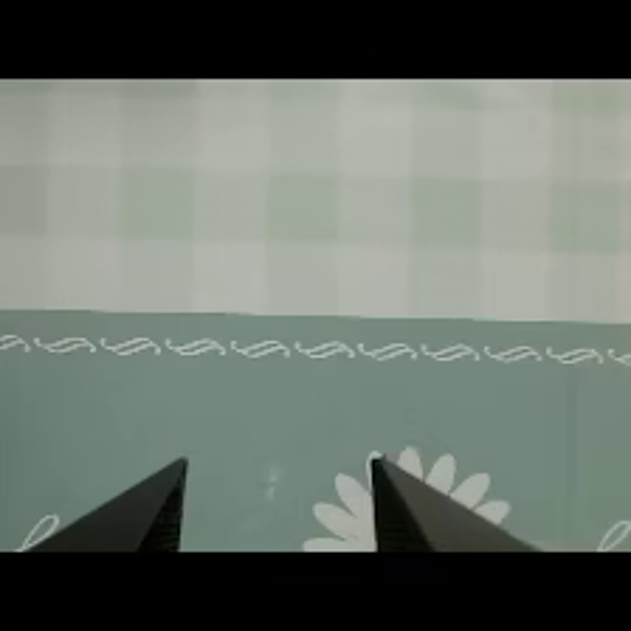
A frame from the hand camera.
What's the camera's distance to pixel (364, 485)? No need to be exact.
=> Its depth is about 37 cm.
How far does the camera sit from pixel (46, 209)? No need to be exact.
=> Pixel (46, 209) sits about 37 cm away.
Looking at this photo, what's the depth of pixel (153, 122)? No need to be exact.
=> It's about 37 cm away.
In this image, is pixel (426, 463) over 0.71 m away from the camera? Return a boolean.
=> false
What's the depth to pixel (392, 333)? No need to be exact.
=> 38 cm or so.
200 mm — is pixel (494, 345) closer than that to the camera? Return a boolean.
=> false
